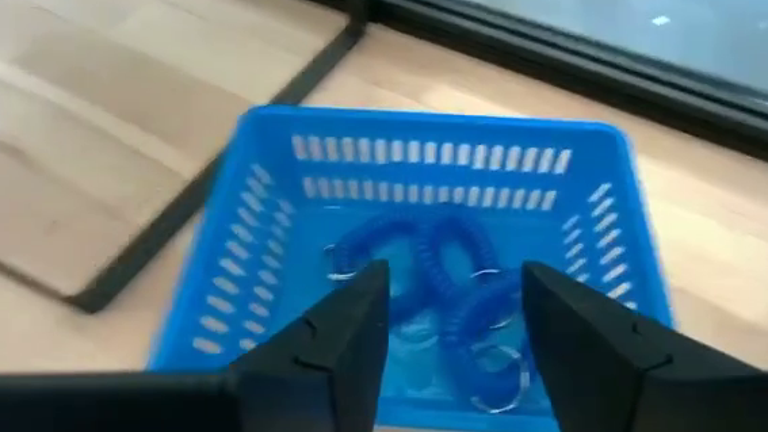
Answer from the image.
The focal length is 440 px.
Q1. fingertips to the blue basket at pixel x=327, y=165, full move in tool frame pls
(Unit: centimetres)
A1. Left 5.2cm, up 0.4cm and forward 9.3cm.

